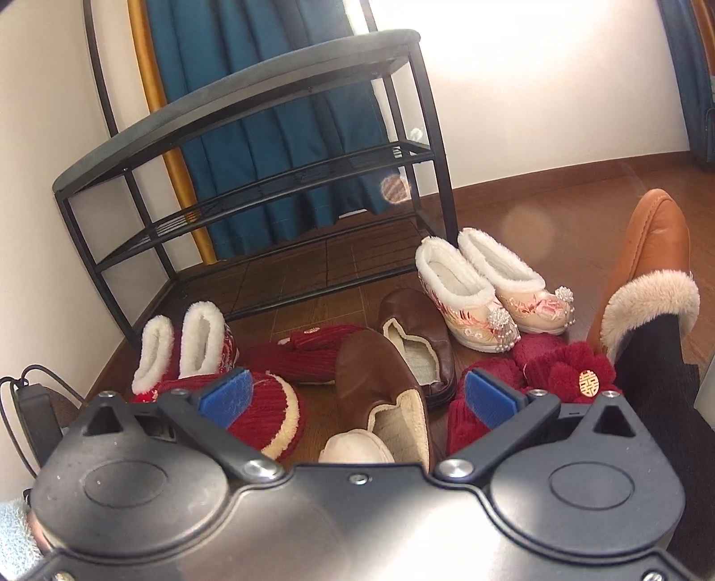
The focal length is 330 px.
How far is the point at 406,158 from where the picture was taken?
0.543 m

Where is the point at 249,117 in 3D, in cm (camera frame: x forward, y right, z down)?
(74.4, -27.9, -44.1)

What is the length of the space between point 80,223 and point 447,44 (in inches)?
42.31

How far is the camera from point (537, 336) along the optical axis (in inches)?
17.23

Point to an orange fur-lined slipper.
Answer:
(649, 268)

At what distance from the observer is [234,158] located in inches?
31.27

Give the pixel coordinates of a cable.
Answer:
(33, 367)

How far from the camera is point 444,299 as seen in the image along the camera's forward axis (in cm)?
50.7

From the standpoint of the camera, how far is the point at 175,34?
0.581 m

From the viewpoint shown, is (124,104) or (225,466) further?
(124,104)

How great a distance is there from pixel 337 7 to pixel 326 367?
34.10 inches

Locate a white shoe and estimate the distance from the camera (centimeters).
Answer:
[357, 446], 30.1 centimeters

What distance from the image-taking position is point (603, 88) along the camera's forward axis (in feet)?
2.636

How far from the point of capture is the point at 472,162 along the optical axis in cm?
93.0

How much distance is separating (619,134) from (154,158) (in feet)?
5.282

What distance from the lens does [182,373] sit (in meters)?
0.483

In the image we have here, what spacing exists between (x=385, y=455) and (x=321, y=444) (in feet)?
0.427

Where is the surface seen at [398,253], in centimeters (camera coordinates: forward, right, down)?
(79.8, 9.7, -8.8)

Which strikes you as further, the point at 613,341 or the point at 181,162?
the point at 181,162
